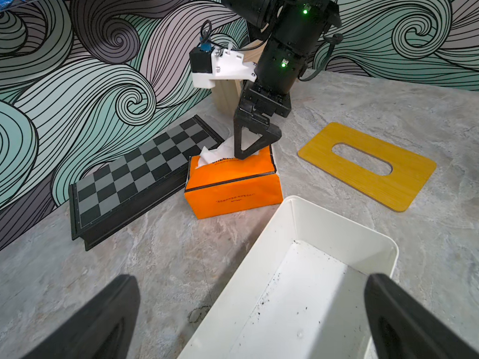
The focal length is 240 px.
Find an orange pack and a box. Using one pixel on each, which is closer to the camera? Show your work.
Orange pack: pixel (230, 186), depth ≈ 38.2 cm
Box: pixel (288, 308), depth ≈ 29.9 cm
Compare the depths: 29.9 < 38.2
Closer to the camera: box
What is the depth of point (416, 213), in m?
0.350
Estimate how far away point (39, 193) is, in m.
0.526
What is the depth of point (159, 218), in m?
0.447
